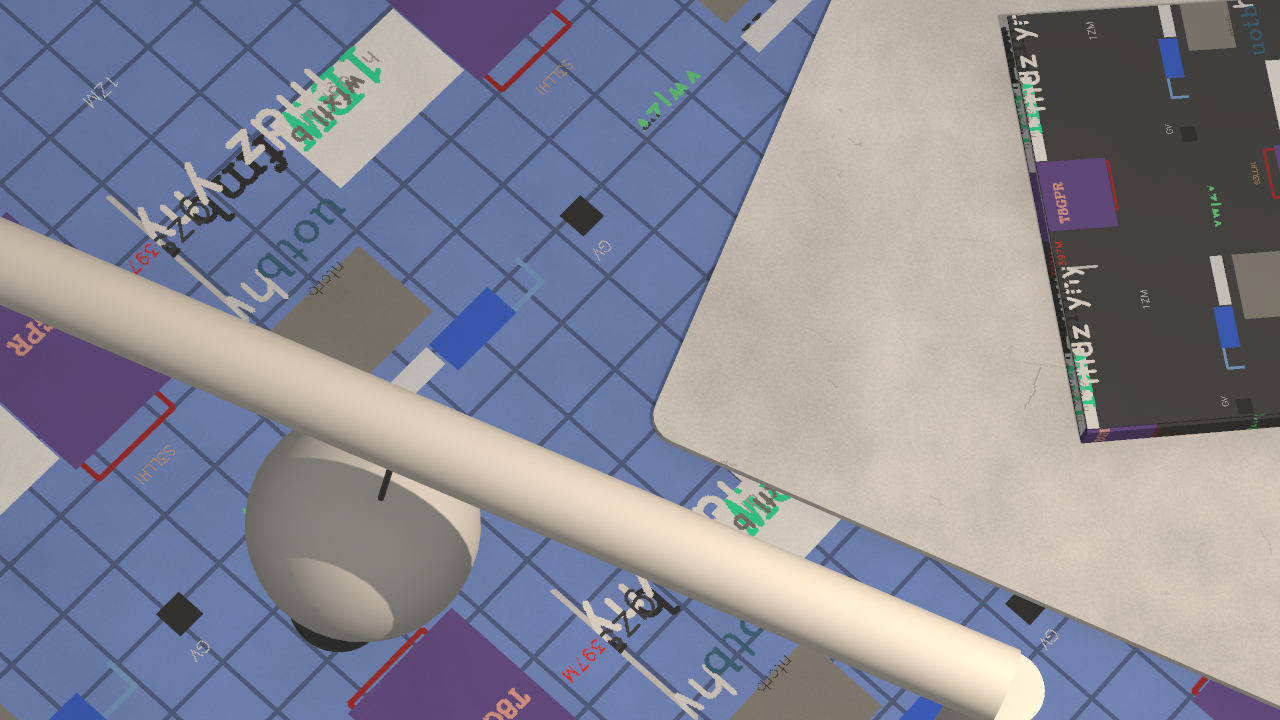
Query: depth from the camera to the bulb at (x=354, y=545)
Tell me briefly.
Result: Around 1.19 m.
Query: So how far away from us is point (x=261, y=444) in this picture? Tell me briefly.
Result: Somewhere near 1.46 m.
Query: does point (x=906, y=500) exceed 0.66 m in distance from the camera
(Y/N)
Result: Y
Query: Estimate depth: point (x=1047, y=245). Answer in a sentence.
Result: Point (x=1047, y=245) sits about 1.53 m away.
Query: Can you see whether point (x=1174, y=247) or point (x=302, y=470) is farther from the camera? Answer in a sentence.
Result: I think point (x=1174, y=247).
